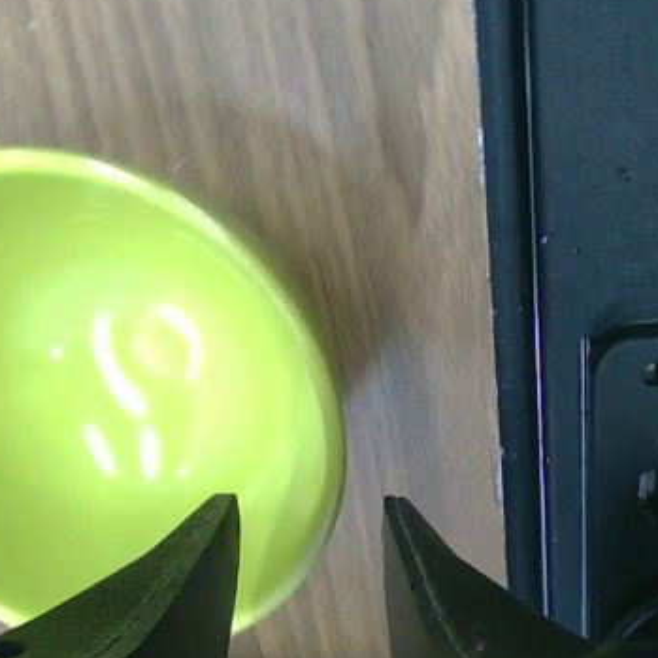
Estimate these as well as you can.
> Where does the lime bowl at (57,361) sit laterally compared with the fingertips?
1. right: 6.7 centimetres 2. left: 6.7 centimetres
2.
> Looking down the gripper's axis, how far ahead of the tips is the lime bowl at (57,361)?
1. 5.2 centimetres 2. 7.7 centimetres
1.
